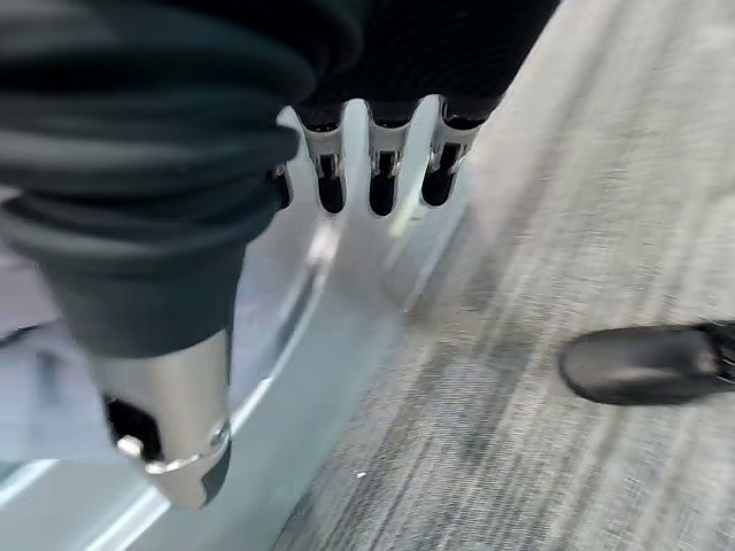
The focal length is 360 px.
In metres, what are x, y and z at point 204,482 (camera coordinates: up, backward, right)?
(-0.041, -0.080, -0.031)

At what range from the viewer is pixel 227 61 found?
47 mm

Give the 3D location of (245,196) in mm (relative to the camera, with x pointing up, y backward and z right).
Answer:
(16, -60, -17)

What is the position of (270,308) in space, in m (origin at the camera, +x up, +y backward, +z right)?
(-0.007, -0.185, -0.040)

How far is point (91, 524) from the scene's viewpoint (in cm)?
16.3

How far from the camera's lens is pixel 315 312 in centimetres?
21.2

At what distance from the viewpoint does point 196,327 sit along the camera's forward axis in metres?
0.062

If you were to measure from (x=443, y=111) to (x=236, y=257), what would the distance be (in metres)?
0.083

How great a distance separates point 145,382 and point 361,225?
0.578 ft

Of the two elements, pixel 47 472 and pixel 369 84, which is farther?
pixel 47 472

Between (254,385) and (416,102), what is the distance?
156 millimetres

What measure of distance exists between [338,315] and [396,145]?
12.8cm

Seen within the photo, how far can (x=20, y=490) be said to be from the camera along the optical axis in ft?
0.475

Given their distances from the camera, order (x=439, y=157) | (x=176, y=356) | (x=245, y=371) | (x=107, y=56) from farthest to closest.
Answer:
(x=245, y=371)
(x=439, y=157)
(x=176, y=356)
(x=107, y=56)

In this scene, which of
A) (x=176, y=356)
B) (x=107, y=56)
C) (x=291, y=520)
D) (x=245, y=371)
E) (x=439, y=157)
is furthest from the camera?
(x=291, y=520)

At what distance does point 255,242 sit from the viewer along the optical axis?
170 mm

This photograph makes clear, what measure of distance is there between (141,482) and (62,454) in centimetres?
4.0

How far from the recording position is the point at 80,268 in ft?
0.165

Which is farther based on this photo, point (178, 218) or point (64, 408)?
point (64, 408)

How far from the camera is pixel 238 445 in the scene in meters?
0.204

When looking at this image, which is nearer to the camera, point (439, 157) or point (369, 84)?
point (369, 84)

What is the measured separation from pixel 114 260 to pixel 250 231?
0.81 inches

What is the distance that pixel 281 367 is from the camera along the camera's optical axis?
0.206 m
